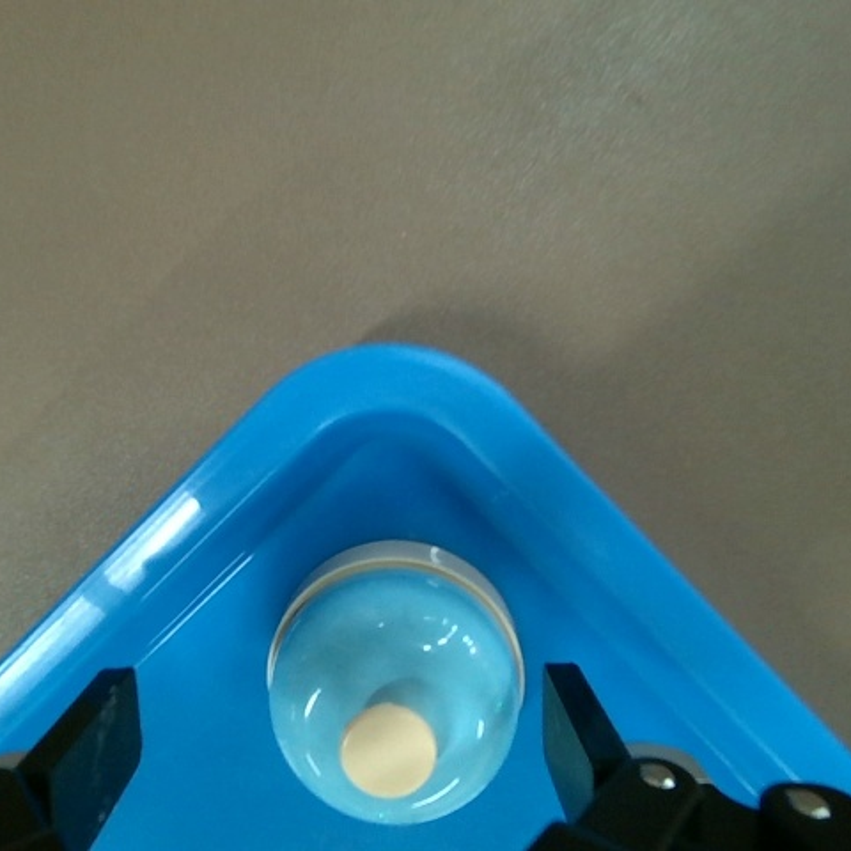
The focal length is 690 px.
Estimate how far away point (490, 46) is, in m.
0.162
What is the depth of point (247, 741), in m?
0.186
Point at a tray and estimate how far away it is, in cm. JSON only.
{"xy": [195, 515], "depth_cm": 14.6}
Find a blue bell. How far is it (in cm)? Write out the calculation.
Location: (398, 681)
Edge pixels: (269, 672), (521, 693)
Size in the image = √((521 − 269)² + (693 − 672)²) = 253 px
True size ≈ 5.8 cm
Depth = focal length × true size / size in the image = 690 × 5.8 / 253 = 15.8 cm
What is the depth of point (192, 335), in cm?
17.5
